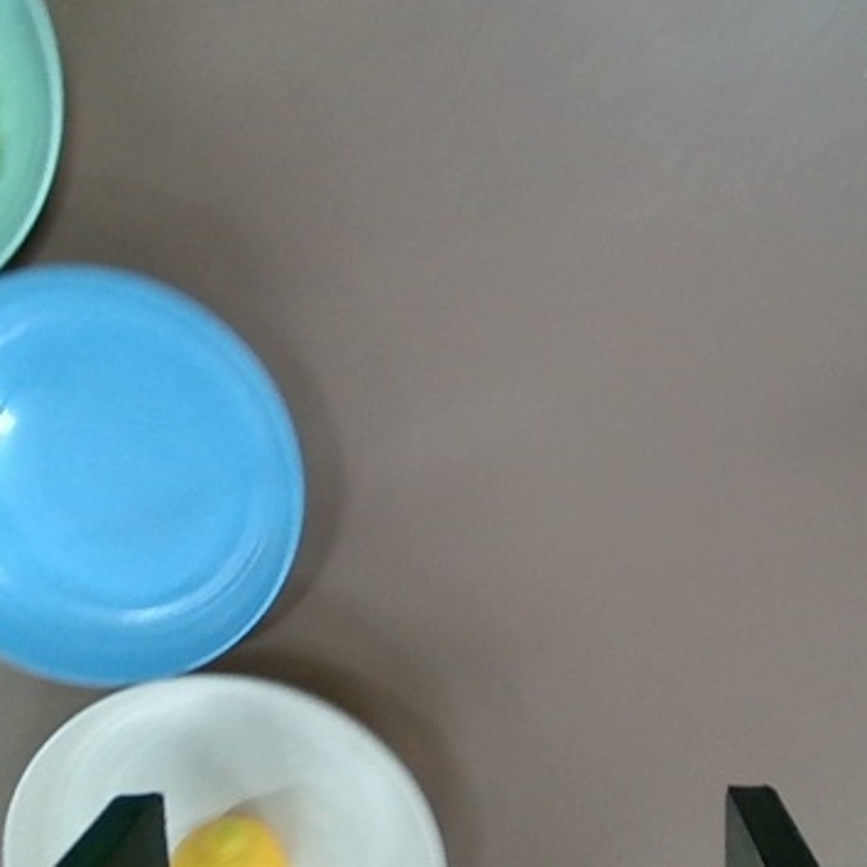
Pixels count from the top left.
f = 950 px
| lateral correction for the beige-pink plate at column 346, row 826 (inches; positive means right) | -2.9 |
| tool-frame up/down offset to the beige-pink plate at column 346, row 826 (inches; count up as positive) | -6.7 |
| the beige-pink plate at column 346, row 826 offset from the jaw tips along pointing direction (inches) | 12.4 |
